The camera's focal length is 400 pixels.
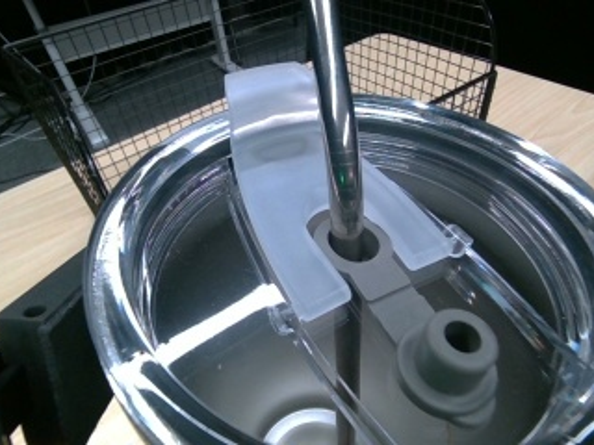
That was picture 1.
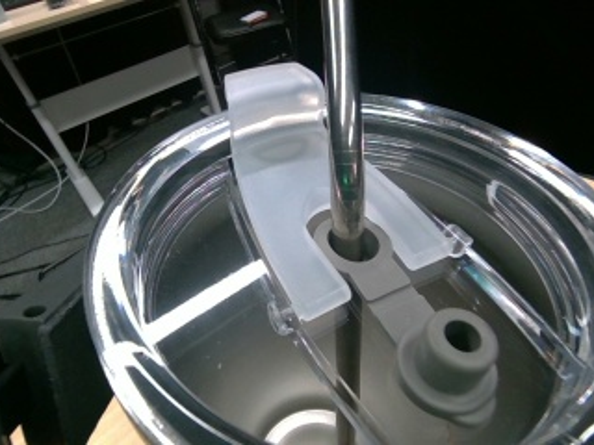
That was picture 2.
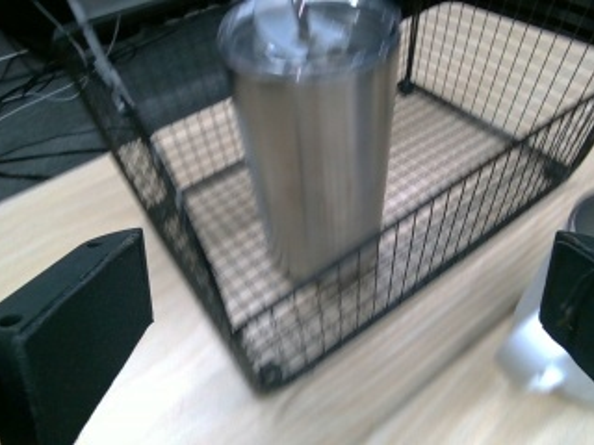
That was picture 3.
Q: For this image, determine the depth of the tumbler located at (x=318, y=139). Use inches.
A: It's roughly 7.7 inches from the lens.
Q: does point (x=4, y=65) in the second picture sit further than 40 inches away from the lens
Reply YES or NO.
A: YES.
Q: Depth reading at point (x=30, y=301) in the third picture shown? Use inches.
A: I'd say 2.4 inches.
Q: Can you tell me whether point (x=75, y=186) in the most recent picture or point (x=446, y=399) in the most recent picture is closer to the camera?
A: That's point (x=446, y=399) in the most recent picture.
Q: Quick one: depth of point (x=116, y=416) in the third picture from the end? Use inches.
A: It's 10.1 inches away.
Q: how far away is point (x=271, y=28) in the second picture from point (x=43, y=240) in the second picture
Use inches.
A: Just about 58.0 inches.
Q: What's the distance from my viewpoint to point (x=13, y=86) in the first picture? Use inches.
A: It's roughly 74.2 inches from the lens.
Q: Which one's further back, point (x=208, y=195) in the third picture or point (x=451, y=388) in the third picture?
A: Point (x=208, y=195) in the third picture is more distant.
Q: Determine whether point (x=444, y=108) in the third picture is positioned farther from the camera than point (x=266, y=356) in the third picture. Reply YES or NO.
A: YES.
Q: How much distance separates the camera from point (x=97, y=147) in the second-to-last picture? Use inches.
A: Approximately 83.5 inches.
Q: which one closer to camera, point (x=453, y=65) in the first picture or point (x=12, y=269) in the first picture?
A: Should be point (x=12, y=269) in the first picture.
